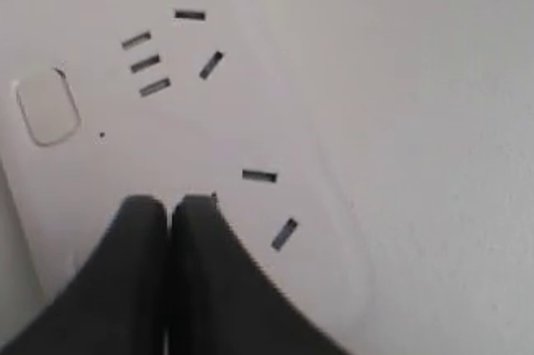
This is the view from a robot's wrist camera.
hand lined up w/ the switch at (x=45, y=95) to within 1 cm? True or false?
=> false
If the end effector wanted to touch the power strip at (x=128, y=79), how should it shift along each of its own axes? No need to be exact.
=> left 1 cm, up 0 cm, forward 8 cm
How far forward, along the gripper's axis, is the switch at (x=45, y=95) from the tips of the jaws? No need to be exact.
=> 8 cm
